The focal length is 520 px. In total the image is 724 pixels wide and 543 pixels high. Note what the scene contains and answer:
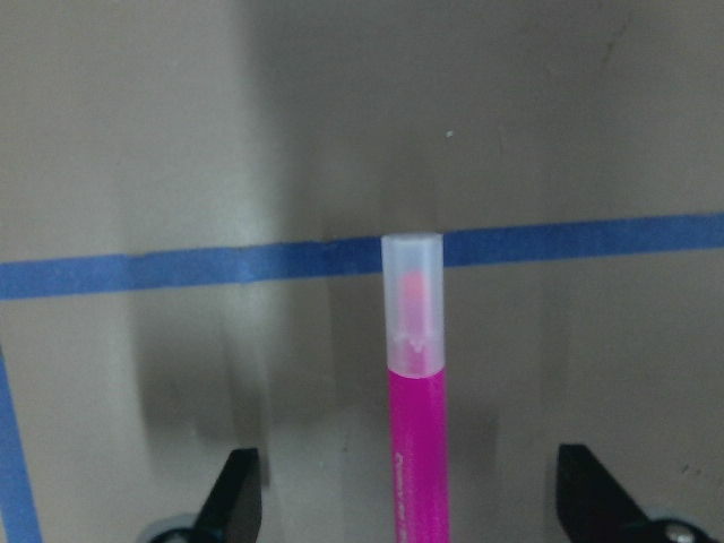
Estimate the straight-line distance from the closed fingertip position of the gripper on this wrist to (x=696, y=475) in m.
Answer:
0.090

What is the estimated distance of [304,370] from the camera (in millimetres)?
148

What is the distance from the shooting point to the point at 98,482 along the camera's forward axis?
0.152 meters

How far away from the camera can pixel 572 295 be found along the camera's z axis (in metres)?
0.148

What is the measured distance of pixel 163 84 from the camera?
0.132m

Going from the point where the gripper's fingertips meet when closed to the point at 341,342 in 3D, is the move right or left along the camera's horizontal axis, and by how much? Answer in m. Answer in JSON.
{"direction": "left", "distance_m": 0.019}

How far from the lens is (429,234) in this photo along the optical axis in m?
0.140

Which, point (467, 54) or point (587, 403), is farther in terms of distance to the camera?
point (587, 403)

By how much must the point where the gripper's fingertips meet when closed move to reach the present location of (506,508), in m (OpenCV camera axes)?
(0.031, 0.014, 0.000)

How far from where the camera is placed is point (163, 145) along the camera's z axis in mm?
135

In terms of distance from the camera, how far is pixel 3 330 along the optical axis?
142 millimetres

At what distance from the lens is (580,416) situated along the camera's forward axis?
156 mm

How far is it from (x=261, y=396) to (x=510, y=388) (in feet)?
0.236

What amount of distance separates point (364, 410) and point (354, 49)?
0.322 feet

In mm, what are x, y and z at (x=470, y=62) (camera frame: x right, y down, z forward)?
(27, -54, 135)

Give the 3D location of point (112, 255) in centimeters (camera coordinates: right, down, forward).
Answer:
(-6.7, -0.5, 13.9)

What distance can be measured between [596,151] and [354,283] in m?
0.074

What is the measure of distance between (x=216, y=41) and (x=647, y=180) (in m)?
0.119

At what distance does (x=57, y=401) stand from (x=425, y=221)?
0.374ft

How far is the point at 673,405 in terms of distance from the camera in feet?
0.515

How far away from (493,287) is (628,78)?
0.214 feet

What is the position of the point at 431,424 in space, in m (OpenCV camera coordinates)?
(0.018, 0.042, 0.144)
